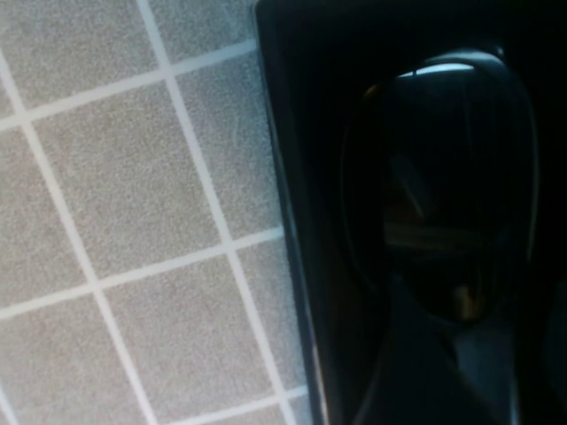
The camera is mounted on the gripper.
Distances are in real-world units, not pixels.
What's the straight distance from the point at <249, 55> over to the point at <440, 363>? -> 0.089 metres.
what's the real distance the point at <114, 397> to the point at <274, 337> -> 0.050 metres.
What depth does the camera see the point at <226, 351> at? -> 0.154 metres.
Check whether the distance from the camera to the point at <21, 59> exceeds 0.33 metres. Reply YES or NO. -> NO.
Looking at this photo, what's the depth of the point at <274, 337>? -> 0.153 metres.
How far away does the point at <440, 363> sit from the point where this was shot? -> 0.081 metres.
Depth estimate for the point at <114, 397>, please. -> 0.157 metres.
